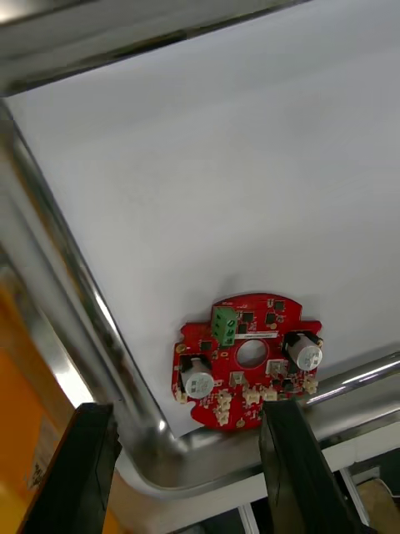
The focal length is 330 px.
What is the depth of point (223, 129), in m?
0.142
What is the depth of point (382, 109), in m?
0.152
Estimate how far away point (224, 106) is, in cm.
13.8
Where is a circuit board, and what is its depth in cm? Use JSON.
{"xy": [237, 392], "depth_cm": 19.6}
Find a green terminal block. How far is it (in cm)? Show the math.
Pixel: (224, 325)
Edges: (224, 307), (224, 345)
Size in the image = 345 - 307 = 38 px
Actual size ≈ 2.0 cm
Depth = focal length × actual size / size in the image = 330 × 2.0 / 38 = 17.4 cm
